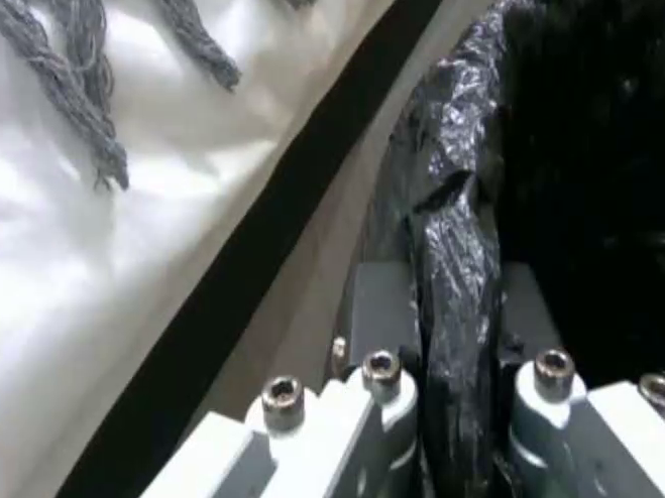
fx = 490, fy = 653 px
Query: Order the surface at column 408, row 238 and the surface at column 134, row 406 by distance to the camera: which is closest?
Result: the surface at column 408, row 238
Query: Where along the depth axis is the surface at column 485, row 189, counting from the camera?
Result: 112 mm
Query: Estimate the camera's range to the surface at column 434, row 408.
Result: 96 mm
